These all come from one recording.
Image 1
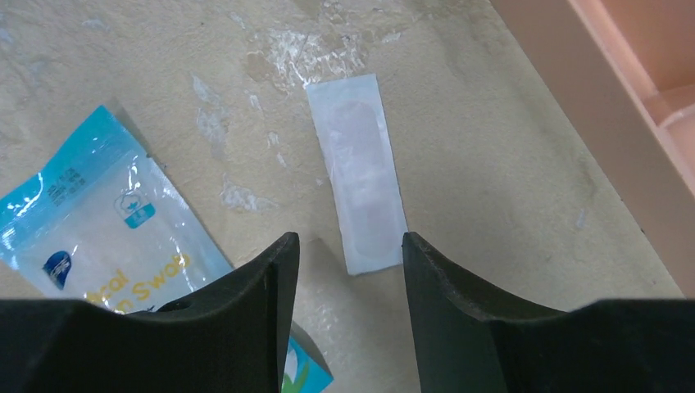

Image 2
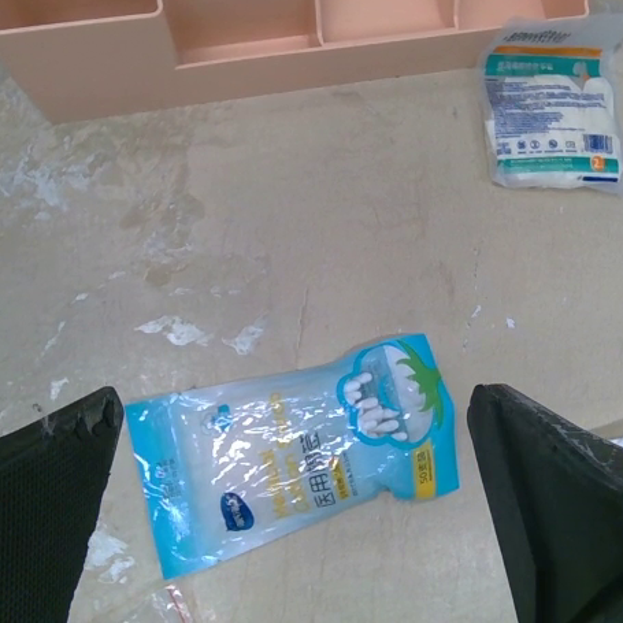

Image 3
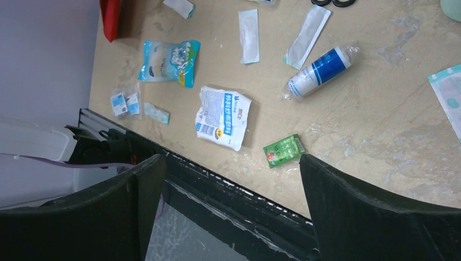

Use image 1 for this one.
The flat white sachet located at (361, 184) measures 3.1 centimeters across.
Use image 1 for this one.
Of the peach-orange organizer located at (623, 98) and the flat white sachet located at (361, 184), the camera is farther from the flat white sachet.
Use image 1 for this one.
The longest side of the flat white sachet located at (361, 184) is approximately 9.1 centimeters.
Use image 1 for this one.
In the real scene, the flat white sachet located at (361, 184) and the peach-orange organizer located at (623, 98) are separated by 10.4 centimeters, point to point.
